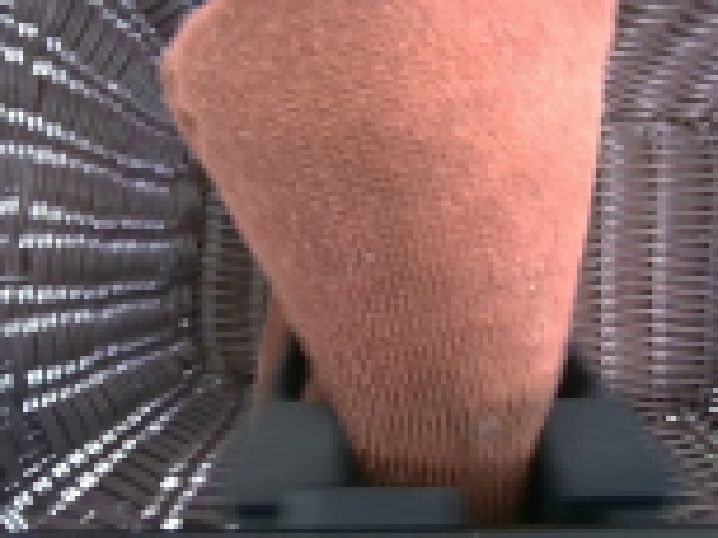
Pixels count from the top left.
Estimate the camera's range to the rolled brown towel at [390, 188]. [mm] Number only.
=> 60
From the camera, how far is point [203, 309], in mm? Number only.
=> 209
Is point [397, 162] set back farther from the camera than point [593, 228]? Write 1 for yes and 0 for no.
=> 0
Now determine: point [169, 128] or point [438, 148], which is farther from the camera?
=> point [169, 128]
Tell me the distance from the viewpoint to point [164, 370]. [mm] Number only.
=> 187
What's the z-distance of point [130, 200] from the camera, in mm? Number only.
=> 173
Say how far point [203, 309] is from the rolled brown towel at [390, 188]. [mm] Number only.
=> 166
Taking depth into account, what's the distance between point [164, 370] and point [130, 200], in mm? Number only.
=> 65
